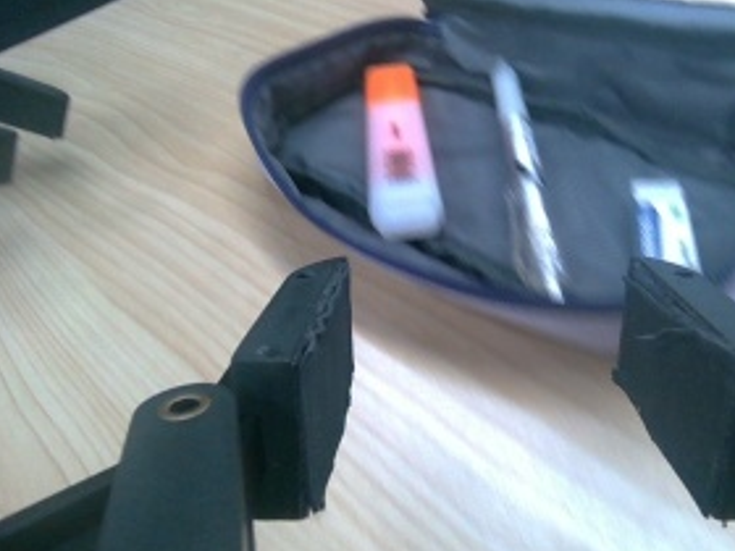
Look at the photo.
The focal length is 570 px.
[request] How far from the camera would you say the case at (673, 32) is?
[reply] Roughly 20.9 centimeters.
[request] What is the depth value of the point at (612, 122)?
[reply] It's roughly 23.3 centimeters from the lens.
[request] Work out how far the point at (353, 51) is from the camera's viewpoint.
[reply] The point at (353, 51) sits about 27.8 centimeters away.
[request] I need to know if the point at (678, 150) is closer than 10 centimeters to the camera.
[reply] No
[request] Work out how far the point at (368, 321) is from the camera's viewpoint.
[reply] That's 20.5 centimeters.
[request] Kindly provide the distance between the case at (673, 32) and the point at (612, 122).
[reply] Around 4.1 centimeters.
